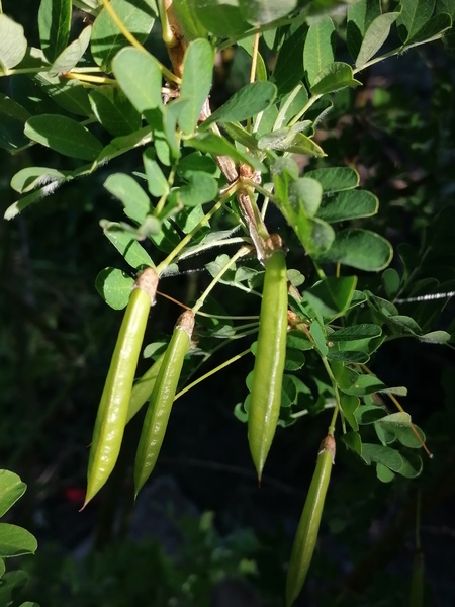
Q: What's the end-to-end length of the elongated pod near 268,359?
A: about 44 millimeters
